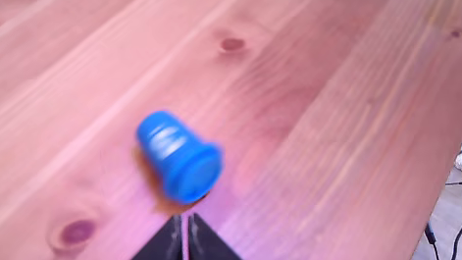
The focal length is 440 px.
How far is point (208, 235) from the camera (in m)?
0.11
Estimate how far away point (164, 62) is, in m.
0.28
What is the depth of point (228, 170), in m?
0.25
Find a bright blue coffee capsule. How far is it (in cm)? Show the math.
Pixel: (187, 163)
Opposite edges: (137, 132), (213, 185)
Span in pixels = sqrt((213 - 137)^2 + (185 - 132)^2) = 93 px
True span: about 4.8 cm
Depth = focal length * true span / span in pixels = 440 * 4.8 / 93 = 22.7 cm
